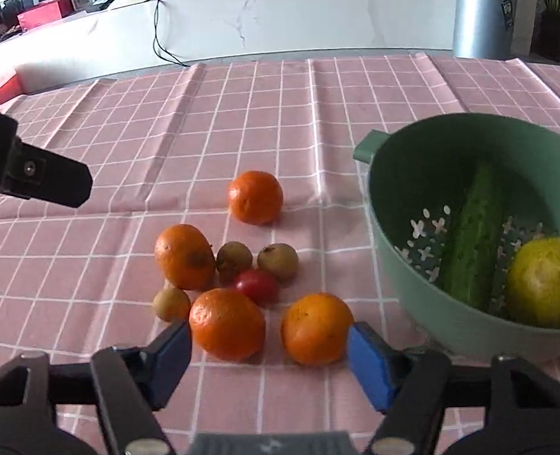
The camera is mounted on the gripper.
When you look at this photo, can you tell me which of the two, the green colander bowl near (x=412, y=301) or the pink cloth near (x=111, y=145), is positioned farther away from the camera that took it?
[A] the green colander bowl
[B] the pink cloth
B
Looking at this photo, what's the depth of the cucumber near (x=471, y=234)?
[A] 51.0 cm
[B] 206.0 cm
[C] 102.5 cm
[D] 25.4 cm
D
The bin near (x=484, y=14) closer than the yellow-green fruit near (x=549, y=282)?
[A] No
[B] Yes
A
What's the distance from my viewpoint to point (x=550, y=252)?
[A] 21.4 cm
[B] 37.8 cm
A
Estimate the camera's range to point (x=3, y=328).
[A] 188.0 cm
[B] 52.5 cm
[C] 99.4 cm
[D] 27.8 cm
D
Distance of the bin near (x=484, y=14) relative to the yellow-green fruit near (x=549, y=282)?
[A] 78.8 cm
[B] 146.7 cm
[C] 42.3 cm
B
I'd like to know which is nearer the camera: point (x=186, y=51) or point (x=236, y=295).
[A] point (x=236, y=295)
[B] point (x=186, y=51)
A
